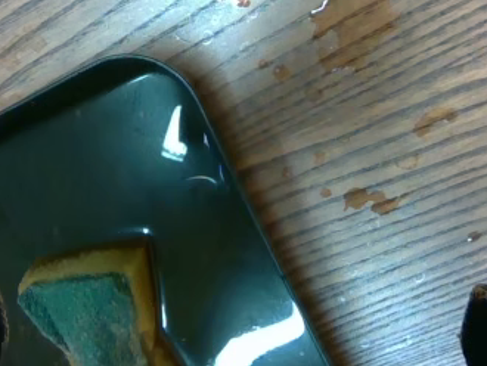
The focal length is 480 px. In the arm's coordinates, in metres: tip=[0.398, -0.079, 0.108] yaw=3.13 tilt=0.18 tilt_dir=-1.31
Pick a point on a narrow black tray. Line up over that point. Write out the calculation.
Narrow black tray: at (59, 195)
Going straight down, the gripper lands at: (246, 147)
Offset right in the image ~ -0.084 m
Offset up in the image ~ -0.024 m
Image right, in the arm's axes = (cos(yaw), sin(yaw)) = (cos(3.13), sin(3.13)) = (-1.000, 0.012)
Image up, in the arm's axes = (-sin(yaw), cos(yaw)) = (-0.012, -1.000)
Move = offset right * image right + offset up * image up = -0.084 * (-1.000, 0.012) + (-0.024) * (-0.012, -1.000) = (0.084, 0.023) m
New position = tip + move = (0.398, -0.079) + (0.084, 0.023) = (0.482, -0.056) m
Distance to move = sqrt(0.084**2 + 0.023**2) = 0.087 m
Lined up before the move (within 0.02 m)? 0.087 >= 0.02, so no
